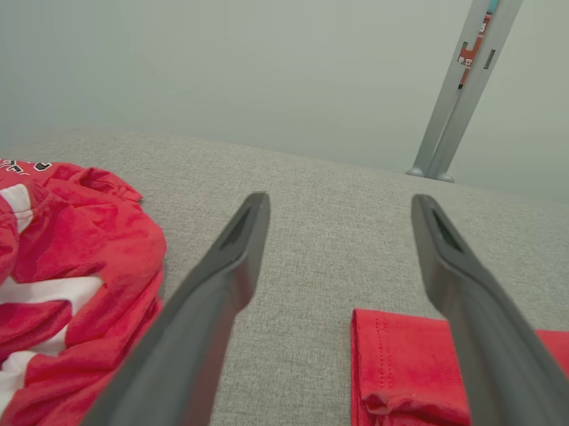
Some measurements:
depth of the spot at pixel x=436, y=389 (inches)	7.3
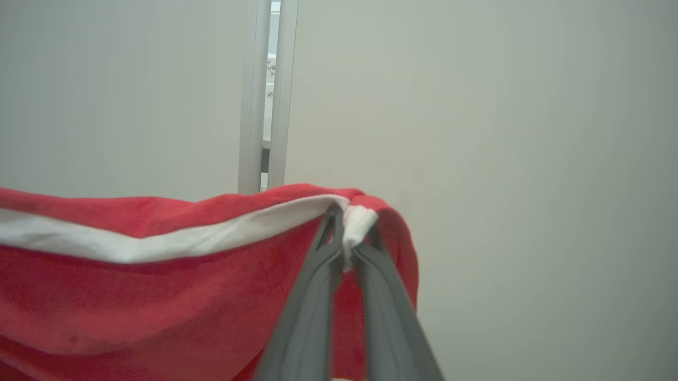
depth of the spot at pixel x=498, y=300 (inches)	19.0
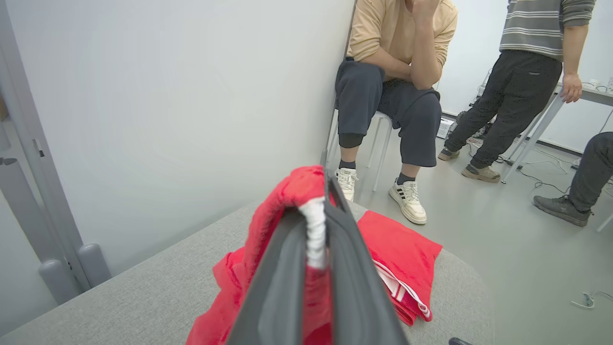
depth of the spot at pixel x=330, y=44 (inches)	36.4
